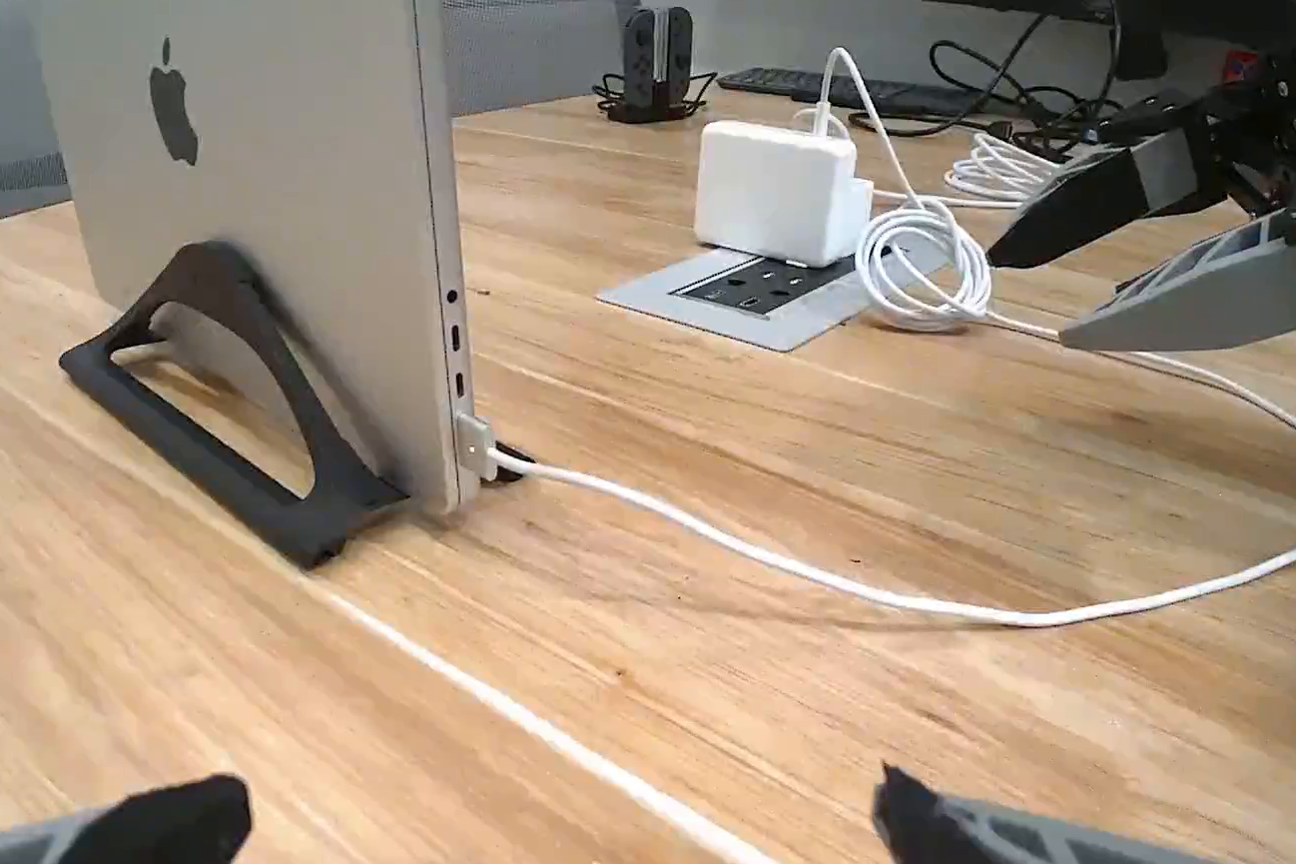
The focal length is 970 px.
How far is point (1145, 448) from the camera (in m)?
0.388
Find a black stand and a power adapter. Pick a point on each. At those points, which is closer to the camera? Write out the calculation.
Black stand: pixel (211, 278), depth ≈ 35.5 cm
Power adapter: pixel (778, 189), depth ≈ 56.5 cm
Compare the depths: 35.5 < 56.5
Answer: black stand
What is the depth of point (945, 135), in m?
1.012
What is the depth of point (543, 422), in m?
0.400
